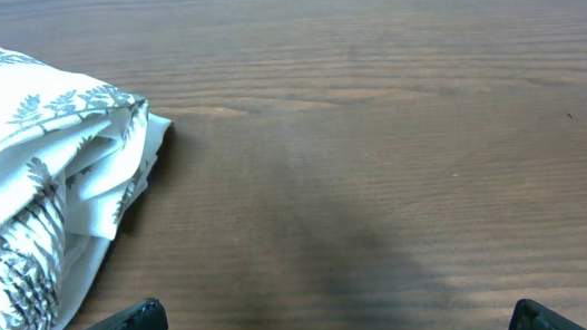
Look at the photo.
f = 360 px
To touch the leaf-print cloth @ column 68, row 133, the robot must shift its gripper 11.7 cm left, 2.5 cm up and 8.4 cm forward.
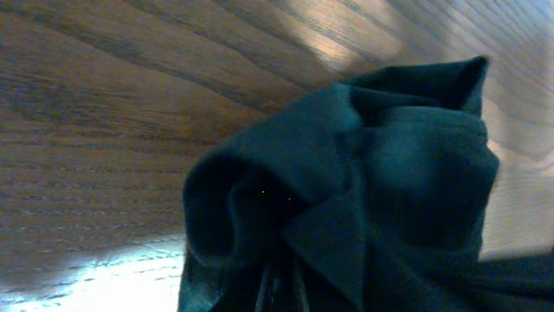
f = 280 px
To touch the black fabric @ column 349, row 185, the robot must shift its gripper 3.1 cm right, 0.8 cm up and 3.3 cm forward.
